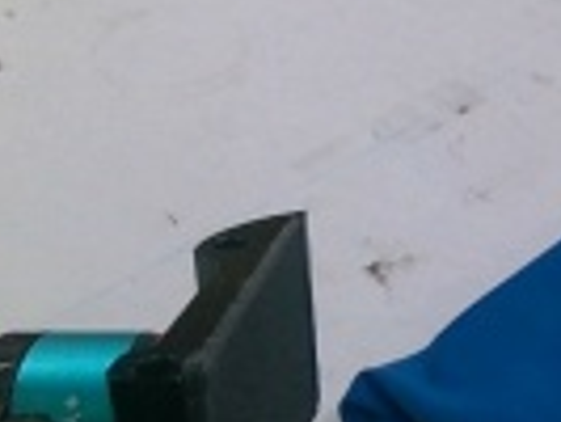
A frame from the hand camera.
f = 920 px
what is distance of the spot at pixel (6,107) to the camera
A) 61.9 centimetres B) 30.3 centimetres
B) 30.3 centimetres
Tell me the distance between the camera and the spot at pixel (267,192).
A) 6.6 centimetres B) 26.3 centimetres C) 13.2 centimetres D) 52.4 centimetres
B) 26.3 centimetres
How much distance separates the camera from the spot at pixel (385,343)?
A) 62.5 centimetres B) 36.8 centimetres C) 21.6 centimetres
C) 21.6 centimetres
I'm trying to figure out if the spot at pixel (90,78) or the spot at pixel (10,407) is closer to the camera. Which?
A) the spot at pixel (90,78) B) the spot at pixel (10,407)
B) the spot at pixel (10,407)
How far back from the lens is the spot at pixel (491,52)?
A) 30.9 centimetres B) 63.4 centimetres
A) 30.9 centimetres
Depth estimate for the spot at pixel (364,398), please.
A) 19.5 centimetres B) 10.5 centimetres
A) 19.5 centimetres
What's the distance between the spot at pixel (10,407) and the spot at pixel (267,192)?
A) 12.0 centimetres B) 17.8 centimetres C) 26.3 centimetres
B) 17.8 centimetres
